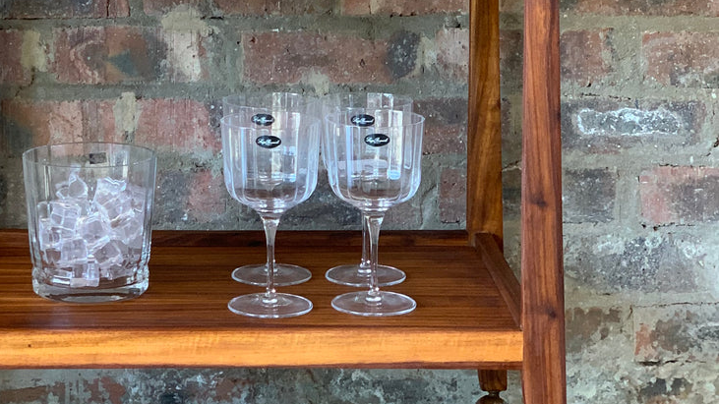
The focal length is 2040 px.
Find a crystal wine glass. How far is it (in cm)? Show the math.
Location: (271, 193)
Edges: (268, 317), (284, 111)
Size in pixels = sqrt((284 - 268)^2 + (317 - 111)^2) = 207 px
Physical size ≈ 22.2 cm
Distance from the camera = focal length * physical size / size in pixels = 2040 * 22.2 / 207 = 218.8 cm
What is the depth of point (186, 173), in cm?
250.5
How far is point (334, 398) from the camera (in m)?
2.52
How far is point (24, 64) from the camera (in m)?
2.50
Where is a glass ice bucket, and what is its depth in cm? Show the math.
Location: (89, 219)
Edges: (89, 143), (89, 301)
Size in pixels = 301 - 143 = 158 px
Physical size ≈ 17.2 cm
Distance from the camera = focal length * physical size / size in pixels = 2040 * 17.2 / 158 = 222.1 cm
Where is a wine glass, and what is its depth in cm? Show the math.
Location: (373, 187)
Edges: (375, 111), (375, 315)
Size in pixels = 315 - 111 = 204 px
Physical size ≈ 22.0 cm
Distance from the camera = focal length * physical size / size in pixels = 2040 * 22.0 / 204 = 220.0 cm
